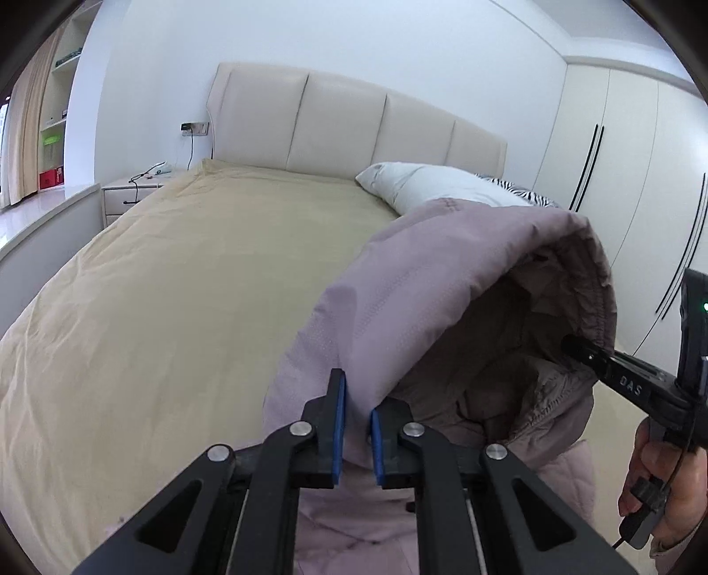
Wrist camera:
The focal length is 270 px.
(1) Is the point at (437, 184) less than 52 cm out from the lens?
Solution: no
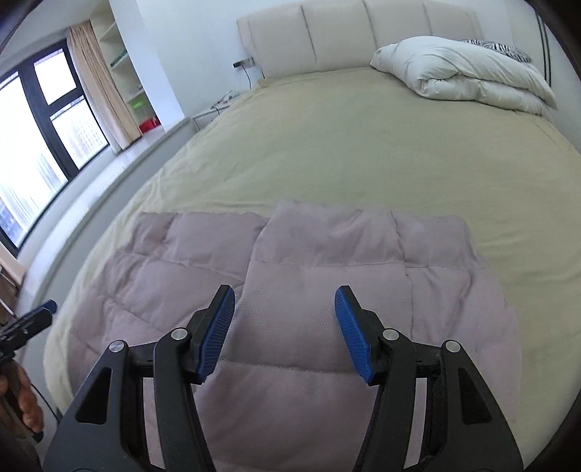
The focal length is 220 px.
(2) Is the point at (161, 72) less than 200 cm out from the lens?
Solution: yes
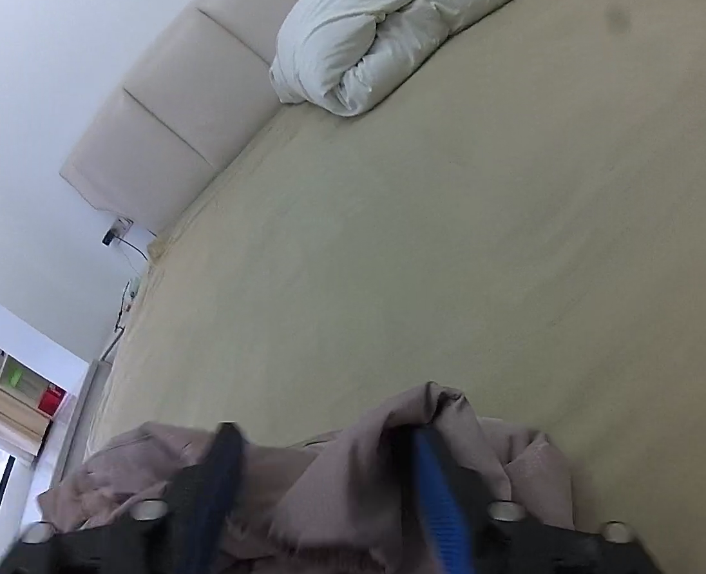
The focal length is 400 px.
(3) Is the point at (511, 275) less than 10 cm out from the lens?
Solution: no
